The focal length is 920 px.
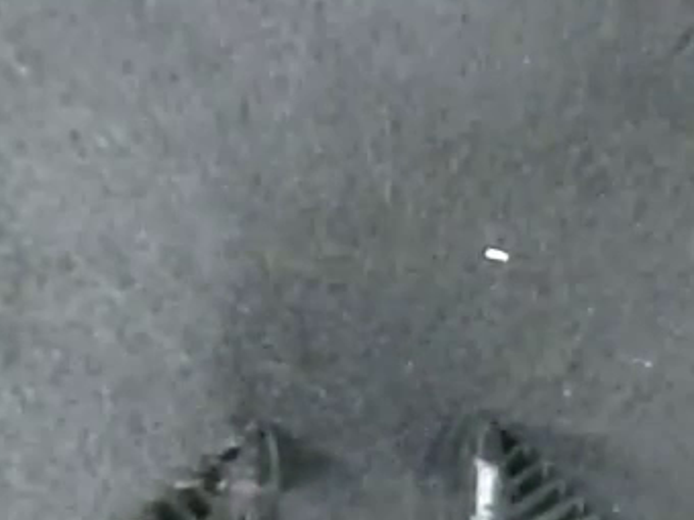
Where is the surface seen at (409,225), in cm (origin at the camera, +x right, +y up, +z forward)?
(0.7, 0.4, 11.0)

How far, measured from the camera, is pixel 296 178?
108 millimetres

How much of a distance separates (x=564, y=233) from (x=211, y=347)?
4.5 cm

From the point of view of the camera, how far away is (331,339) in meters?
0.114

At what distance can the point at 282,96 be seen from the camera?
0.345 ft

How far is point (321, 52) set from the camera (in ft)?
0.342

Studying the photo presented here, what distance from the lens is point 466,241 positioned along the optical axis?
0.365 ft

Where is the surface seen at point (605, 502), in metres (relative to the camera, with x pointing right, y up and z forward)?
(0.035, -0.033, 0.123)

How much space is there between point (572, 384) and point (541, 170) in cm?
2.8

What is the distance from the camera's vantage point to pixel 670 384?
119 mm

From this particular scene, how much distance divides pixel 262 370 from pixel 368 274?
0.018 m

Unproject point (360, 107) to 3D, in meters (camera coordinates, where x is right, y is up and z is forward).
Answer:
(0.001, 0.017, 0.106)

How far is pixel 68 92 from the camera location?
0.104 m

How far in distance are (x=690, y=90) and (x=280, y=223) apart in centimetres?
4.9

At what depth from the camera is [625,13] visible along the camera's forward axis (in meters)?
0.105

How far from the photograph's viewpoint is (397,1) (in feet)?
0.339

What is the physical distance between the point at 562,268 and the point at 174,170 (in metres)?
0.048

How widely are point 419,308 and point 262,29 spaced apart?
37mm
